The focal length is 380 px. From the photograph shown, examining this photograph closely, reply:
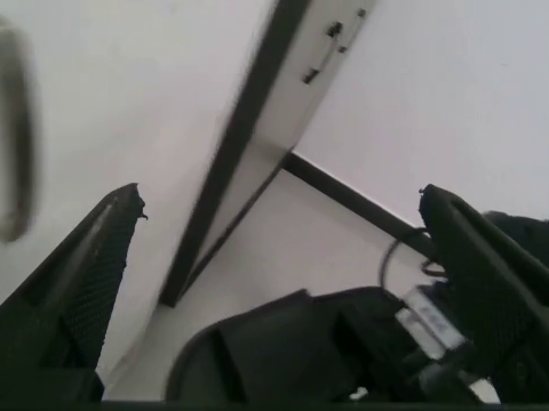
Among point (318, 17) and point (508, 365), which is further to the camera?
point (318, 17)

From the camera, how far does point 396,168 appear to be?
1.069 meters

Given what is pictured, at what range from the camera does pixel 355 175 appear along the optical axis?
1.124 m

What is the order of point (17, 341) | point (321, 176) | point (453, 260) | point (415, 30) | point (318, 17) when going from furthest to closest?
point (321, 176) → point (415, 30) → point (318, 17) → point (453, 260) → point (17, 341)

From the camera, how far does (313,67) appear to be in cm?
66.9

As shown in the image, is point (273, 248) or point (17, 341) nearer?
point (17, 341)

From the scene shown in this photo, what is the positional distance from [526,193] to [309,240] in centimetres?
57.2

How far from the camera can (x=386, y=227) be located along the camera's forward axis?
1188mm

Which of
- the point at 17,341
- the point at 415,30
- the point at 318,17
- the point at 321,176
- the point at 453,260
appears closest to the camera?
the point at 17,341

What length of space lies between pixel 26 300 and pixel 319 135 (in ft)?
3.474

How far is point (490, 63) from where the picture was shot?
34.23 inches

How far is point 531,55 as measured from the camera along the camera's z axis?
83.9 cm

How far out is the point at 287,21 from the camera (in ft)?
1.304

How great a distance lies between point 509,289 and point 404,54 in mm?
946

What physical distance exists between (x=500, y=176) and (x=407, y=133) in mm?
257

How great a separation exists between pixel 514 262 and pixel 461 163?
1.012m

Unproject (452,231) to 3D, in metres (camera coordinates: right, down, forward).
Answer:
(0.052, 0.008, 0.113)

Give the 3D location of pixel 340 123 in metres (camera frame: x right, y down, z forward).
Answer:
(0.181, -0.228, 1.060)

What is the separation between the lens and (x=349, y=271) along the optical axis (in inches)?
42.41

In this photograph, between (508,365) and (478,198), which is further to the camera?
(478,198)

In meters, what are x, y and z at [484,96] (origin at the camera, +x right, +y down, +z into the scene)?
(0.493, -0.257, 0.907)

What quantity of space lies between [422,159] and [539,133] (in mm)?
259

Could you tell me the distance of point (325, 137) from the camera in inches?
43.08
